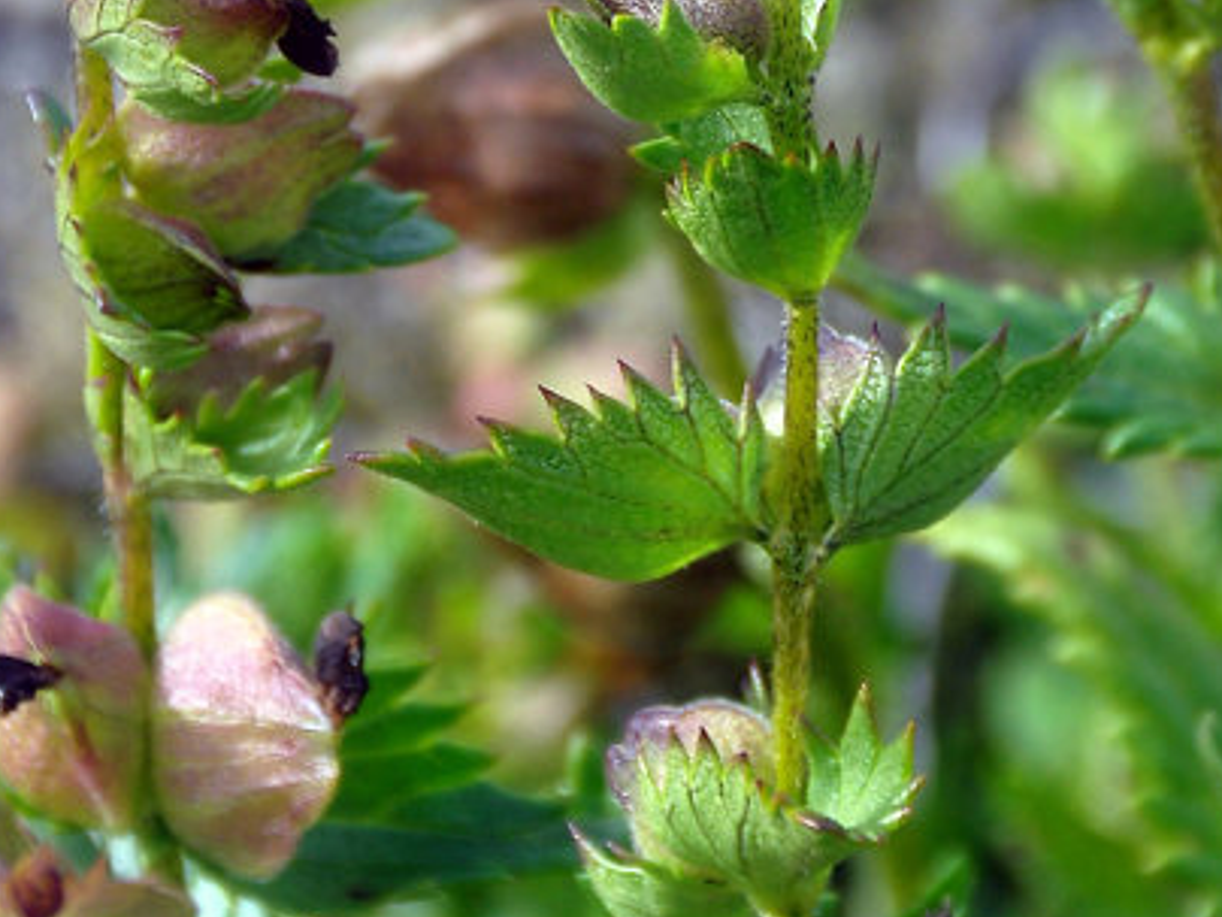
Could you tell me the width of the serrated leaf seen at (612, 479)? Round it. The serrated leaf seen at (612, 479): about 1 cm.
